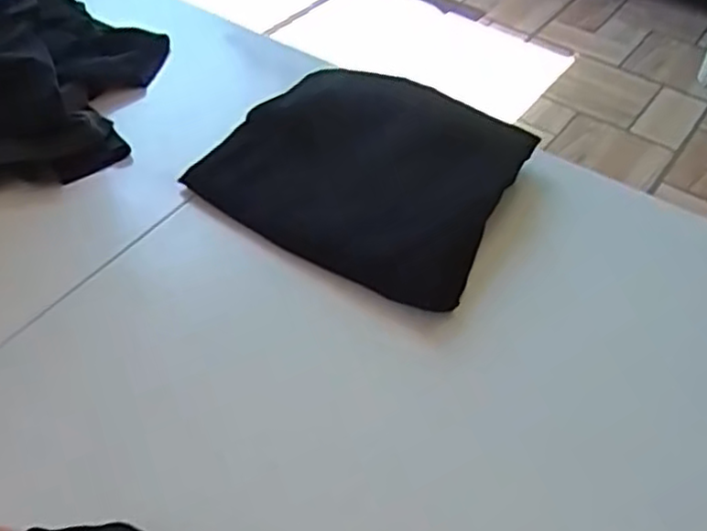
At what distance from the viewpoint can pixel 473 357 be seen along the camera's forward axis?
62.8 centimetres

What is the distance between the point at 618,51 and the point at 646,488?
2.196m

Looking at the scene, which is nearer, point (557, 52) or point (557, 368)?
point (557, 368)

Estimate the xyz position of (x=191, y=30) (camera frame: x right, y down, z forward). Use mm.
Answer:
(-222, -323, 984)

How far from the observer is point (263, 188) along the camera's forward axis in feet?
2.361

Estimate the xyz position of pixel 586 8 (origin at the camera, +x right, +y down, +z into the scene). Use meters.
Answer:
(0.854, -0.942, 2.628)

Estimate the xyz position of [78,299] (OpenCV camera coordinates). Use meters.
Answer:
(-0.249, 0.031, 0.649)

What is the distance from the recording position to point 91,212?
2.371 ft

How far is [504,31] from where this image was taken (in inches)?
98.83

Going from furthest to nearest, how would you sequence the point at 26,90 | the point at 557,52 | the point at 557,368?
the point at 557,52
the point at 26,90
the point at 557,368

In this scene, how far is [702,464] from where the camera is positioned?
554 millimetres

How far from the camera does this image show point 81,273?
26.14 inches

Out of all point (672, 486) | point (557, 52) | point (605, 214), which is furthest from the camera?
point (557, 52)

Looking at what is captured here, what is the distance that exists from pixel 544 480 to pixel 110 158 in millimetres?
534

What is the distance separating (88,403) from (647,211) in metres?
0.533

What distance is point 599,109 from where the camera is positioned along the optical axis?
7.114 ft

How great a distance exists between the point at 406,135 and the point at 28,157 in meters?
0.382

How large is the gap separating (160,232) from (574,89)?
1838 millimetres

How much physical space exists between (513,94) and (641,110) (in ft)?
1.283

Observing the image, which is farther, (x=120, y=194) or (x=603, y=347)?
(x=120, y=194)

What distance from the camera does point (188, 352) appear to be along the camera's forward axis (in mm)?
634

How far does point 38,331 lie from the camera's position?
62.6cm

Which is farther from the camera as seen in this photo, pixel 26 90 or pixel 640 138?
pixel 640 138
